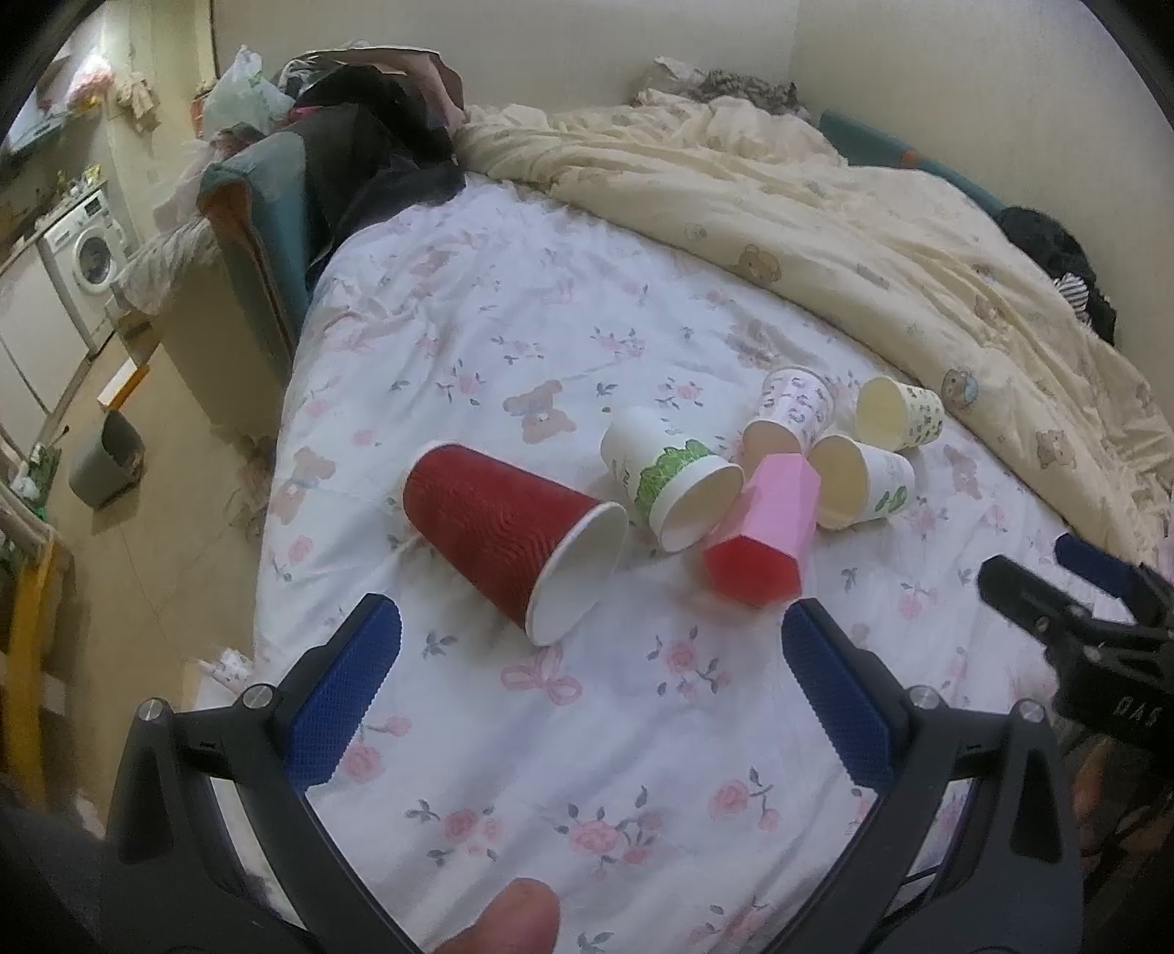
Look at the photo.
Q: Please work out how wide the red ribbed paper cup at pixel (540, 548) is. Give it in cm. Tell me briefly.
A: Approximately 7.1 centimetres.
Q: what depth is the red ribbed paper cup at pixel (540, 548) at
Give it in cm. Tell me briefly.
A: Somewhere near 20.7 centimetres.
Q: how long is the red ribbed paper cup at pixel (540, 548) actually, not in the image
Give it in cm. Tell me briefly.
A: 13.2 centimetres.
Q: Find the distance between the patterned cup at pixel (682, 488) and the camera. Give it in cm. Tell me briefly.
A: Close to 25.6 centimetres.
